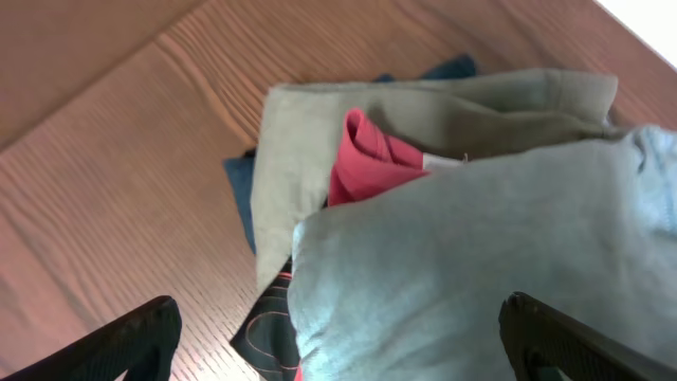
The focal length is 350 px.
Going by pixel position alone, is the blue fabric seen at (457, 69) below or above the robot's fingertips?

Above

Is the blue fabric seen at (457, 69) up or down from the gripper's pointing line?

Up

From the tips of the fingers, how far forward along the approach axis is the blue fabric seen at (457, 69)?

About 26.9 cm

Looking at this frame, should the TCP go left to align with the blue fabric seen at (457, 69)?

Nope

